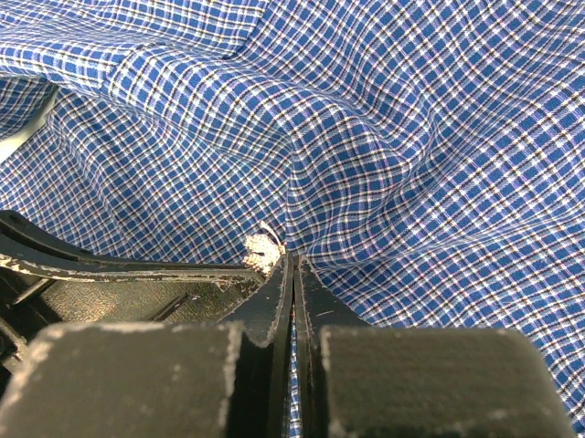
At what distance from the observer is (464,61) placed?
0.443 feet

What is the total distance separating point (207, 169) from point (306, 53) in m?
0.071

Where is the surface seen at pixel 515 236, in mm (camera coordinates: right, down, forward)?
(84, 6, 135)

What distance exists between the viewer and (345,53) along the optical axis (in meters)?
0.150

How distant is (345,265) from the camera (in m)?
0.145

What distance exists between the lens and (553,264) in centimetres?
13.2

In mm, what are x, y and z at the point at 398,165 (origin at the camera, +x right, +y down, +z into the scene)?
(37, -20, 130)

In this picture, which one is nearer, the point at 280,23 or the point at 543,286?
the point at 543,286

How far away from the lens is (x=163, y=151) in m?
0.182

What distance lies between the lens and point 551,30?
4.67 inches

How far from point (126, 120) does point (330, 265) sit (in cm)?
13.0

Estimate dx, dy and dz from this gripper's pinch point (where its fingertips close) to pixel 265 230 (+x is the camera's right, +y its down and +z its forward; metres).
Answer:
(-0.013, -0.013, 0.018)

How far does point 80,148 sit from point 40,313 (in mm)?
90

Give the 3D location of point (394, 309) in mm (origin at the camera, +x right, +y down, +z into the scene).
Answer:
(41, 37, 150)

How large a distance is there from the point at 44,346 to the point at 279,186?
0.441 ft

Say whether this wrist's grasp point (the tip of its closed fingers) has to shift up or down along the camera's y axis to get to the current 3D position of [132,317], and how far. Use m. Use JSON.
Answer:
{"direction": "down", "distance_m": 0.022}

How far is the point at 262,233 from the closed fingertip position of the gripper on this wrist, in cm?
2.7

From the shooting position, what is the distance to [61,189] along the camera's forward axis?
0.202 meters

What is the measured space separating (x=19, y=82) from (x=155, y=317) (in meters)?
0.129

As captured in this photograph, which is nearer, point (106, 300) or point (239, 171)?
point (106, 300)

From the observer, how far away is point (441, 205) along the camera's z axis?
0.423ft

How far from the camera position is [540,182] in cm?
12.2

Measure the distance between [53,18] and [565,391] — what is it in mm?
277

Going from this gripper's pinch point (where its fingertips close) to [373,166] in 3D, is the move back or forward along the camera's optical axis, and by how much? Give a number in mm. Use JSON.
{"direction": "back", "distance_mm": 20}
